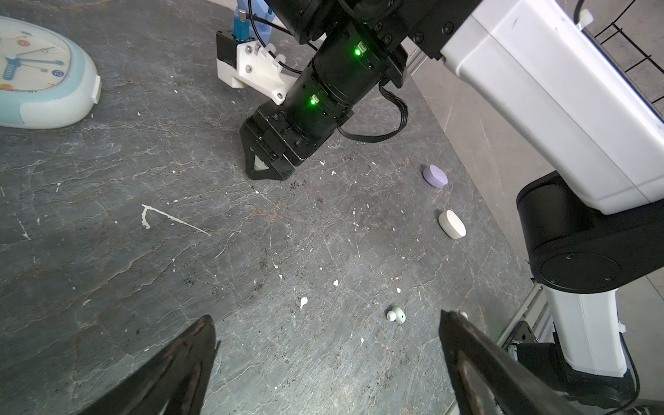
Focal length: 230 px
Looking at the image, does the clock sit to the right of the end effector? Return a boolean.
False
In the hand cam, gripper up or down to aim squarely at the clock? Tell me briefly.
Up in the wrist-cam view.
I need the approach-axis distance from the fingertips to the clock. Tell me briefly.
7.2 inches in the pointing direction.
